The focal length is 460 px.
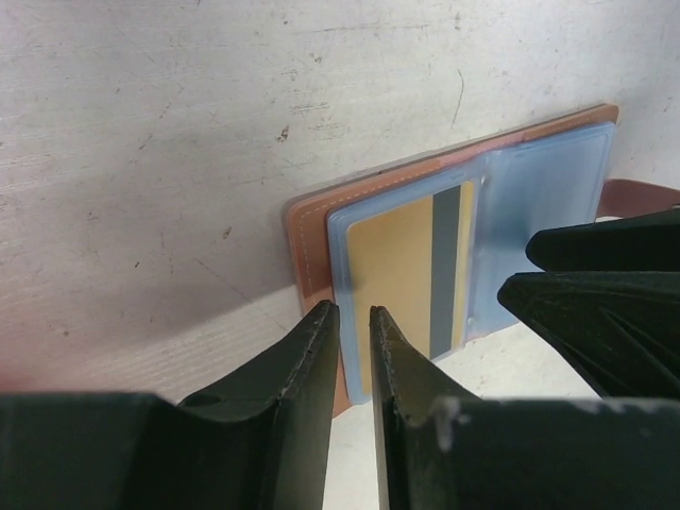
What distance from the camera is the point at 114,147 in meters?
0.117

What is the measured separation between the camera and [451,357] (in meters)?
0.235

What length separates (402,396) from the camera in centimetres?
7.4

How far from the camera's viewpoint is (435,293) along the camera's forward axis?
19.2 centimetres

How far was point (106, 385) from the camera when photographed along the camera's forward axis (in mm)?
147

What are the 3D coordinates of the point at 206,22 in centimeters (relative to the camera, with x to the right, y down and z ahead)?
(-3.2, -5.6, 11.3)

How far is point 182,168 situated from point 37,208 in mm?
35

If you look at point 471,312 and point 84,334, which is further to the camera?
point 471,312

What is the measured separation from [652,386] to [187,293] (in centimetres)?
15.2

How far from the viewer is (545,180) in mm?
190

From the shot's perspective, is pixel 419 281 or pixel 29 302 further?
pixel 419 281

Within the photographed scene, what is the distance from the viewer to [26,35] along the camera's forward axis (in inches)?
3.90

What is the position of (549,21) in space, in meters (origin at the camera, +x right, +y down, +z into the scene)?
(0.076, -0.084, 0.161)

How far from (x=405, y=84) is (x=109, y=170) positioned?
0.089m

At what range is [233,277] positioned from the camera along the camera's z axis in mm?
151

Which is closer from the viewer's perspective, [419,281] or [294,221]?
[294,221]

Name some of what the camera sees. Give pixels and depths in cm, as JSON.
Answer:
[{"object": "table", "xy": [80, 160], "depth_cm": 11.5}, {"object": "open card holder", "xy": [308, 240], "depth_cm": 15.5}, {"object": "sleeved credit card", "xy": [398, 266], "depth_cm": 17.4}]

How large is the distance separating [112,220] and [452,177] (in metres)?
0.111
